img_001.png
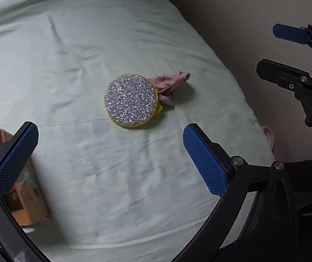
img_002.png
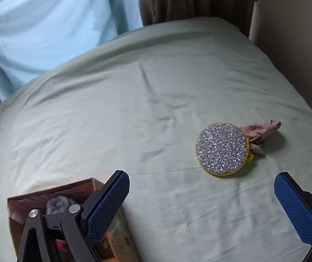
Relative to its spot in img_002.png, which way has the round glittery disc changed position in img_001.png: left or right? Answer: Left
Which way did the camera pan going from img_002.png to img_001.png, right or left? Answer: Right
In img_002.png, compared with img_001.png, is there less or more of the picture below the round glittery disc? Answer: Less
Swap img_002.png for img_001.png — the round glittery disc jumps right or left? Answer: Left
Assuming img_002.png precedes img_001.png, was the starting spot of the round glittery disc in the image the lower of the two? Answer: Yes
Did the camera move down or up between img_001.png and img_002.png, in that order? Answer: Up
